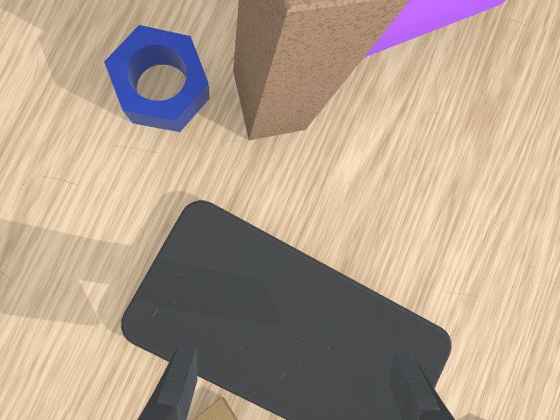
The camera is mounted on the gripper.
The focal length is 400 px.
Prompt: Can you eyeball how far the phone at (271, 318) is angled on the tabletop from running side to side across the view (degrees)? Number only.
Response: 28

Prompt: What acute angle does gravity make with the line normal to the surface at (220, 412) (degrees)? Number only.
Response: 30

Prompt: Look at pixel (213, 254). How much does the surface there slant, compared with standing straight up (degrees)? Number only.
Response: 90

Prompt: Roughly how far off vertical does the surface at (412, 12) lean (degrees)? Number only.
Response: 0

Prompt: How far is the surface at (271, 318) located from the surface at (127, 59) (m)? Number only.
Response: 0.131

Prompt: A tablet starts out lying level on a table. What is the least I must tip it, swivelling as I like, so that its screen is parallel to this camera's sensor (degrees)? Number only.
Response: 9

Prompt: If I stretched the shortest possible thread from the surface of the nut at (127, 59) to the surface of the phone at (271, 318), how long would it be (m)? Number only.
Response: 0.035

